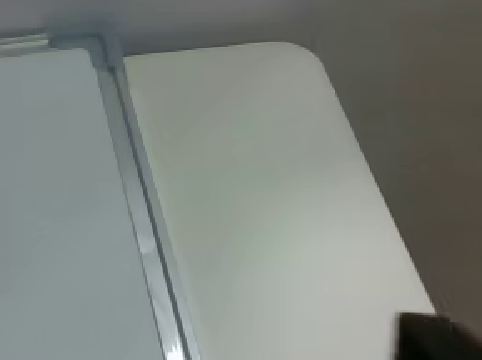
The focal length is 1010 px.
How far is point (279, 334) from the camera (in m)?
0.54
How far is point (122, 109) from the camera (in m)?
0.65
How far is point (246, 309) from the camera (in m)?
0.55
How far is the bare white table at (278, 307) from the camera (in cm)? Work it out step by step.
Real span ≈ 13.5 cm
Edge pixels: (189, 330), (417, 273)
Span in pixels = sqrt((417 - 189)^2 + (330 - 273)^2) = 235 px
Depth = focal length * real span / span in pixels = 1010 * 13.5 / 235 = 58.0 cm
